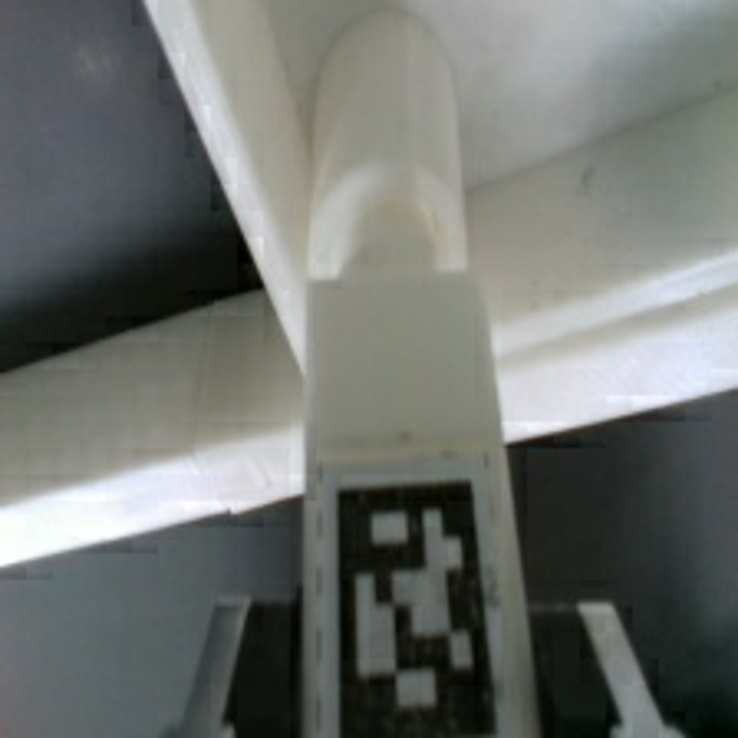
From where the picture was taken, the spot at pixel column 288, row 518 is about 22.8 centimeters away.
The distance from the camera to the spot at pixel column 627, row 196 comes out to 12.2 centimeters.
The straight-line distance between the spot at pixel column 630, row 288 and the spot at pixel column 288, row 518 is 15.4 centimeters.
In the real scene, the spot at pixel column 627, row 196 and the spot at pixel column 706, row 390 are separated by 3.8 centimeters, point to point.
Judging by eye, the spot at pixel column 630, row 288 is 11.5 centimeters from the camera.
